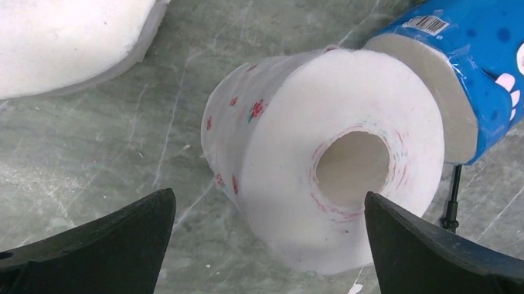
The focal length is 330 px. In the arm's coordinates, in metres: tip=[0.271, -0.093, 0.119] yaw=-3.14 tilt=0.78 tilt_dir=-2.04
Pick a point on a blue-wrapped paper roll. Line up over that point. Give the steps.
Blue-wrapped paper roll: pixel (488, 40)
Spot straight below the gripper: (268, 197)
Gap right in the picture ≈ 0.136 m
Gap up in the picture ≈ 0.077 m
Picture right, in the arm's axes = (cos(yaw), sin(yaw)) = (cos(-3.14), sin(-3.14)) = (-1.000, -0.002)
Picture up, in the arm's axes = (-sin(yaw), cos(yaw)) = (0.002, -1.000)
Move = gap right * picture right + gap up * picture up = 0.136 * (-1.000, -0.002) + 0.077 * (0.002, -1.000) = (-0.136, -0.077) m
Target = tip + move = (0.271, -0.093) + (-0.136, -0.077) = (0.135, -0.170) m
Length of the move = sqrt((-0.136)^2 + (-0.077)^2) = 0.156 m
Already lined up (within 0.02 m)? 0.156 >= 0.02, so no
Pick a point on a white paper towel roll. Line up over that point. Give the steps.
White paper towel roll: pixel (322, 129)
Spot straight below the gripper: (268, 197)
Gap right in the picture ≈ 0.022 m
Gap up in the picture ≈ 0.031 m
Picture right, in the arm's axes = (cos(yaw), sin(yaw)) = (cos(-3.14), sin(-3.14)) = (-1.000, -0.002)
Picture up, in the arm's axes = (-sin(yaw), cos(yaw)) = (0.002, -1.000)
Move = gap right * picture right + gap up * picture up = 0.022 * (-1.000, -0.002) + 0.031 * (0.002, -1.000) = (-0.022, -0.031) m
Target = tip + move = (0.271, -0.093) + (-0.022, -0.031) = (0.249, -0.124) m
Length of the move = sqrt((-0.022)^2 + (-0.031)^2) = 0.038 m
Already lined up (within 0.02 m)? 0.038 >= 0.02, so no
